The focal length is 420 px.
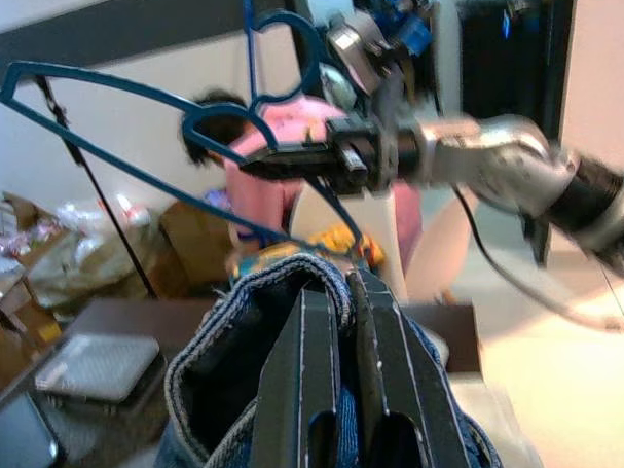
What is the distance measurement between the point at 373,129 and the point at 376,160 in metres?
0.025

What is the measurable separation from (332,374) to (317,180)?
28.2 centimetres

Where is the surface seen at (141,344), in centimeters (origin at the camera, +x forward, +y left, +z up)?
(70.1, 28.6, -18.4)

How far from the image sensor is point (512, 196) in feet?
1.097

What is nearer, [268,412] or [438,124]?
[268,412]

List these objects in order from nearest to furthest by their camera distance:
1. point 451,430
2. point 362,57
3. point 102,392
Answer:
point 451,430 → point 362,57 → point 102,392

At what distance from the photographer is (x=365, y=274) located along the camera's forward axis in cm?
10.1

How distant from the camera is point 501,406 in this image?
415 mm

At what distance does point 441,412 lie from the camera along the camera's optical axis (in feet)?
0.218

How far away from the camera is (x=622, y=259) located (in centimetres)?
32.7

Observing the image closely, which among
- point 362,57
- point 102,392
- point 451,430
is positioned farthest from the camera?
point 102,392

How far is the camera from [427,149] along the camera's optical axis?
1.087ft

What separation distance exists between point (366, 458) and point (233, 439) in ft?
0.112

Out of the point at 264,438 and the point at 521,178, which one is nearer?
the point at 264,438

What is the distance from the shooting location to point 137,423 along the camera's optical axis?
0.553 metres

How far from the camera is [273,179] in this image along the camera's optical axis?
0.336 m

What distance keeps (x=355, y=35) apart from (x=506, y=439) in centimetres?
37.2

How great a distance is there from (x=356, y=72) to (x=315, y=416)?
0.949 feet

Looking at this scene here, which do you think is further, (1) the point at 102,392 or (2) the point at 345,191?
(1) the point at 102,392

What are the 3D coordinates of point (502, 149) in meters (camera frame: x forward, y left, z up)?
(0.319, -0.145, 0.065)

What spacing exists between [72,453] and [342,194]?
0.503 metres

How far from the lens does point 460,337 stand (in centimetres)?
53.6

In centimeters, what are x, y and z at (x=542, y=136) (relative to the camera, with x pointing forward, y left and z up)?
(32.1, -17.8, 7.6)
